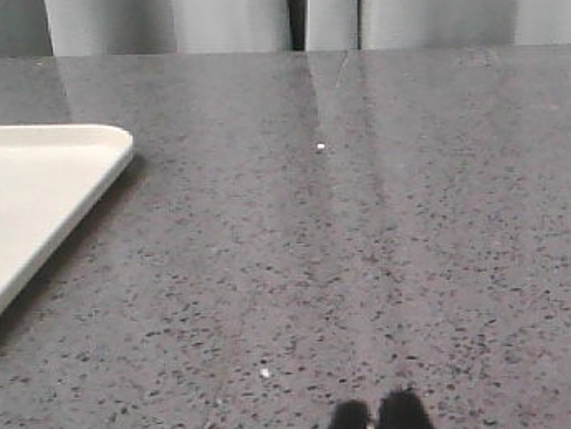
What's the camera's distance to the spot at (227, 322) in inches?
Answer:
11.6 inches
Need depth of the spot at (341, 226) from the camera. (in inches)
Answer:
14.0 inches
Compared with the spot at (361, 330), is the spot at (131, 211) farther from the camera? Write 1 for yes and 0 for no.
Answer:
1
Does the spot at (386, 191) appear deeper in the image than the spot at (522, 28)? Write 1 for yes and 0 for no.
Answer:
0
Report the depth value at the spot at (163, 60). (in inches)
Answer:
24.9 inches
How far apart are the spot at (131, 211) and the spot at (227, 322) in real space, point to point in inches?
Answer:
4.5 inches
